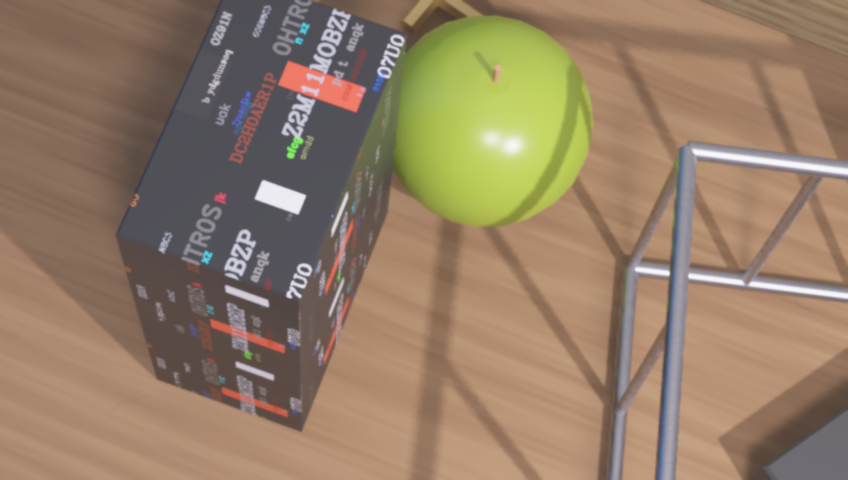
- Give me the range from the camera to the box seen at x=264, y=202. Answer in inches.
= 22.3
- quick check: the spot at x=123, y=291 or the spot at x=297, y=118 closer to cam?
= spot at x=297, y=118
- Report the depth value at the spot at x=720, y=77. Answer in inches.
= 30.3
- Estimate the camera's range to the spot at x=651, y=425. Answer in inches.
= 28.2
- How far is the spot at x=162, y=234 from where the picture was taken in inches?
= 22.1
